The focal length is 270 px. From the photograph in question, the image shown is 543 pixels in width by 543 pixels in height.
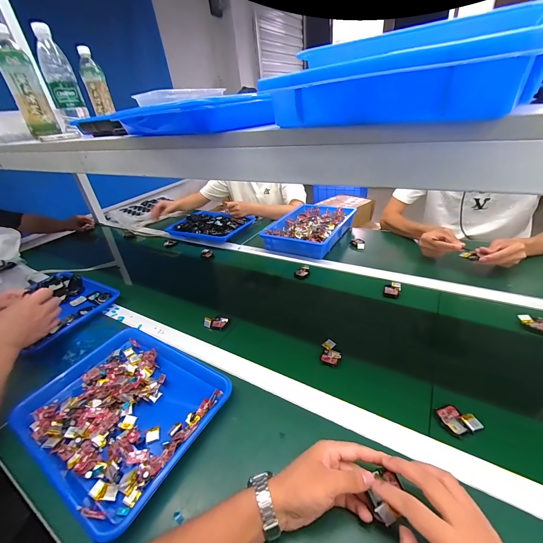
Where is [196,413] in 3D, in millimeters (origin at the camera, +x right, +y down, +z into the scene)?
(-123, 233, 438)

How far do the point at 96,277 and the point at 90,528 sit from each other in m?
1.138

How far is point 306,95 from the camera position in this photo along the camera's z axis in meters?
0.243

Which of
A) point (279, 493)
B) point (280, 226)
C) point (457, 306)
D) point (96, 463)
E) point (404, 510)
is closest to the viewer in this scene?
point (404, 510)

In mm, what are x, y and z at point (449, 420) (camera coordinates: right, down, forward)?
(273, 229, 409)

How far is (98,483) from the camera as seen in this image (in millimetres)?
378

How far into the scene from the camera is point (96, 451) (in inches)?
16.29

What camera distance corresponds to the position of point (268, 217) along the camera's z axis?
3.769 ft

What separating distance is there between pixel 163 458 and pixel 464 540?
14.48 inches

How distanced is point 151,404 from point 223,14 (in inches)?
108.26

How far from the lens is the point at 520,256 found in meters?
0.647

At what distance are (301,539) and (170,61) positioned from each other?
2500mm

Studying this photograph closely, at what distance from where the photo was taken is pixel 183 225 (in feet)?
3.581

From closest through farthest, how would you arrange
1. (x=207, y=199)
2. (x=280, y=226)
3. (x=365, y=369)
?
(x=365, y=369), (x=280, y=226), (x=207, y=199)

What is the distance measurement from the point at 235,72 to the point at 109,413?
2.713 m

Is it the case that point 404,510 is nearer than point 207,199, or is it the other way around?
point 404,510

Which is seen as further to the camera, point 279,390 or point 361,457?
point 279,390

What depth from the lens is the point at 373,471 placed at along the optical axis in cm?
31.9

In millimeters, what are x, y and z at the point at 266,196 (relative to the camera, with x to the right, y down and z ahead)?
(-22, -347, 1235)

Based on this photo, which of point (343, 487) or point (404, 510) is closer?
point (404, 510)

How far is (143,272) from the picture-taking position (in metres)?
1.564

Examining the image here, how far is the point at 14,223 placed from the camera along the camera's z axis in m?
1.254

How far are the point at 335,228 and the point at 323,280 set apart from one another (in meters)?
0.223
